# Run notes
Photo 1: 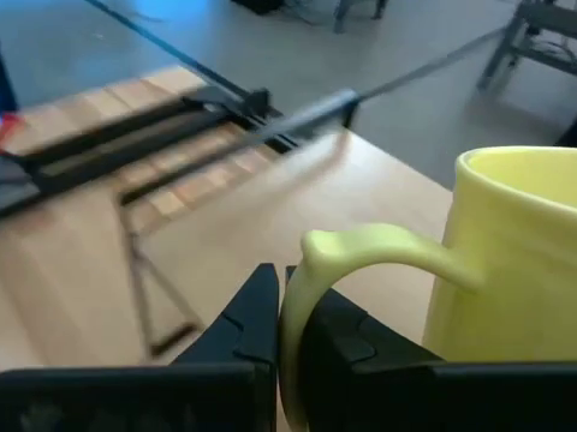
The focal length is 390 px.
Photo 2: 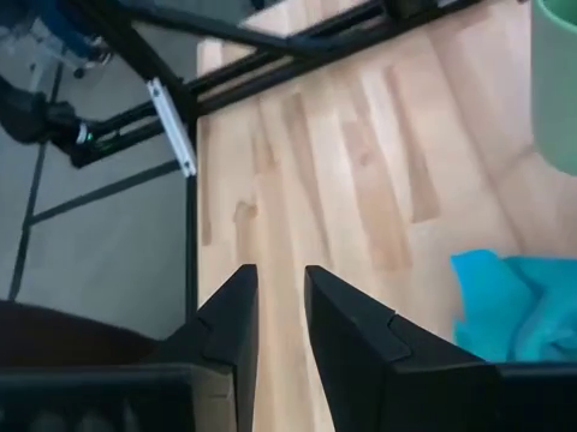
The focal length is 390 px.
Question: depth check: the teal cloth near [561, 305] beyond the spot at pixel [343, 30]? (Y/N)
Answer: N.

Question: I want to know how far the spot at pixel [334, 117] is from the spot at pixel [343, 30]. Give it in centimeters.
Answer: ~15 cm.

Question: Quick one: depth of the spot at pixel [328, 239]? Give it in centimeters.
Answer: ~48 cm.

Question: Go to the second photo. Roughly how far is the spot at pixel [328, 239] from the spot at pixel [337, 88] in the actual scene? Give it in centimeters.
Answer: ~23 cm.

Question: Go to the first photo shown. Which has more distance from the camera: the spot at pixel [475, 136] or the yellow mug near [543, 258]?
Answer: The spot at pixel [475, 136].

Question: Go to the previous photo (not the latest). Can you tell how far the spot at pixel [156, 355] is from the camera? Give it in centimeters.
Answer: ~32 cm.

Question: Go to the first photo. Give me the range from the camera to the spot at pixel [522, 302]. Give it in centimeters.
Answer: ~9 cm.

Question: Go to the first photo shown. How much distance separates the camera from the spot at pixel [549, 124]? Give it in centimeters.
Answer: ~259 cm.

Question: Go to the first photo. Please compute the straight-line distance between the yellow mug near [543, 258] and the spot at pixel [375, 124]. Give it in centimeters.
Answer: ~231 cm.

